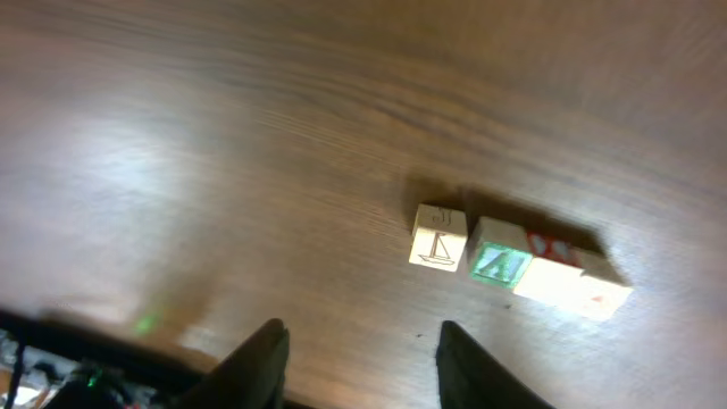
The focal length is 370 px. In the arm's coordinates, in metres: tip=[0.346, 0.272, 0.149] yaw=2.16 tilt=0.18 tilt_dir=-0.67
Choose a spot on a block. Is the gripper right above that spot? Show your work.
Block: pixel (440, 225)
Going straight down, the gripper lands at: (403, 144)
Error right in the picture ≈ 0.027 m
Error up in the picture ≈ -0.042 m
Picture right, in the arm's axes = (cos(yaw), sin(yaw)) = (cos(2.16), sin(2.16)) = (-0.556, 0.831)
Picture up, in the arm's axes = (-sin(yaw), cos(yaw)) = (-0.831, -0.556)
Move = error right × picture right + error up × picture up = 0.027 × (-0.556, 0.831) + (-0.042) × (-0.831, -0.556) = (0.020, 0.046) m
Target = tip + move = (0.346, 0.272) + (0.020, 0.046) = (0.366, 0.318) m
Length of the move = √(0.020² + 0.046²) = 0.050 m
Lined up (within 0.02 m)? 0.050 ≥ 0.02, so no
